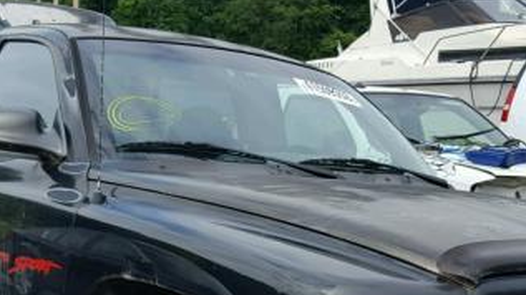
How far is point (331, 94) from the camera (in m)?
4.264
